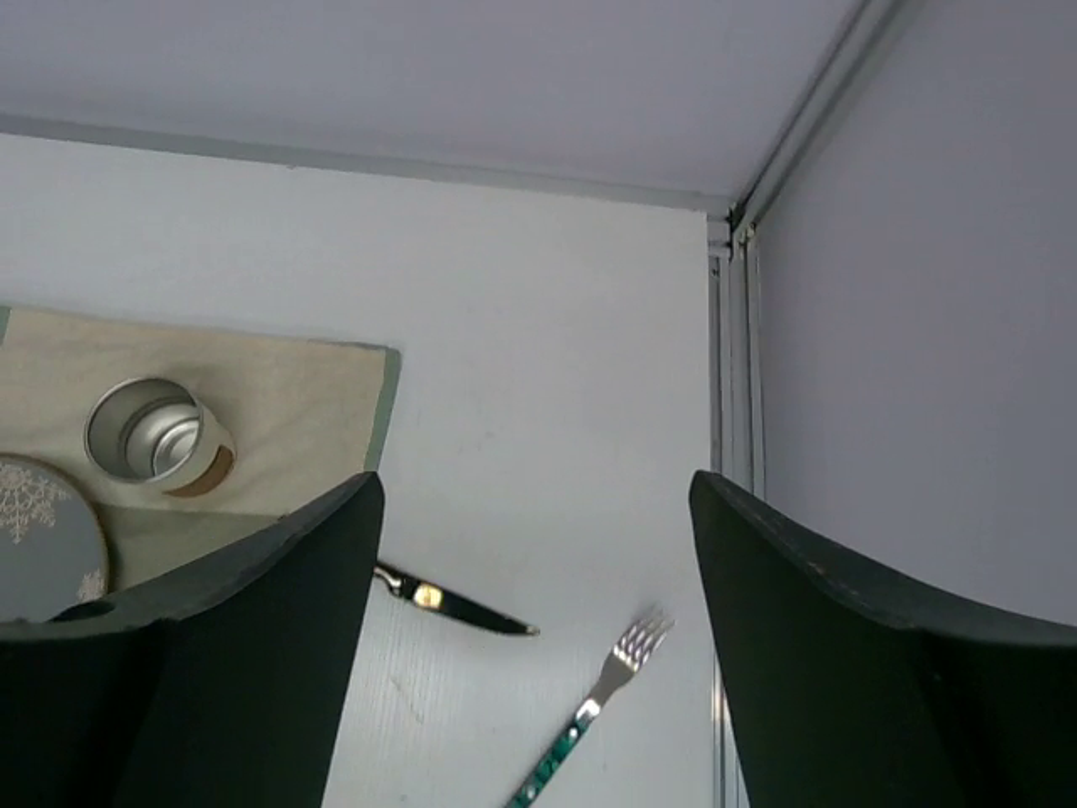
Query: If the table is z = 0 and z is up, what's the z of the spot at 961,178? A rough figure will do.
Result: It's 25 centimeters up.
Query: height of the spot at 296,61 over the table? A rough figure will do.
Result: Its height is 10 centimeters.
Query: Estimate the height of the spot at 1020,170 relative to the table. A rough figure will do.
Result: It's 28 centimeters up.
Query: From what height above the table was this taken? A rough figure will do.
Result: The camera is at 53 centimeters.
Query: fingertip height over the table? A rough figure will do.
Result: I'd estimate 38 centimeters.
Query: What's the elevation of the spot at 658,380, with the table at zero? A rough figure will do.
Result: Its height is 0 centimeters.
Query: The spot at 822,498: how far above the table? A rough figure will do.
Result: Its height is 7 centimeters.
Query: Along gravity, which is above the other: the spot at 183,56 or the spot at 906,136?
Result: It's the spot at 906,136.
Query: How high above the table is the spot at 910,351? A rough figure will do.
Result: It's 19 centimeters up.
